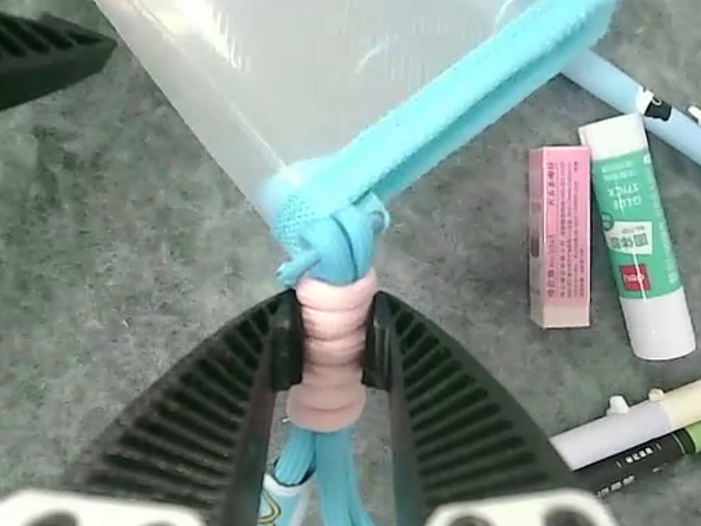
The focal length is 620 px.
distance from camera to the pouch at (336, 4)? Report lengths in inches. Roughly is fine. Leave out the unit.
7
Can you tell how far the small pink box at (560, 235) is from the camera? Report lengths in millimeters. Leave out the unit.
202
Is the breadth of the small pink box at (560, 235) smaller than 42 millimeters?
yep
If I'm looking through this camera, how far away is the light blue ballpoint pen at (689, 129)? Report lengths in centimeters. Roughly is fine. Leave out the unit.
21
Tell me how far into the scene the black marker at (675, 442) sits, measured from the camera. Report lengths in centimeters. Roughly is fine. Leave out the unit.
21
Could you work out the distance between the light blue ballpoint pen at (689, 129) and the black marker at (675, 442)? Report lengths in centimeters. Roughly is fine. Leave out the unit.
11
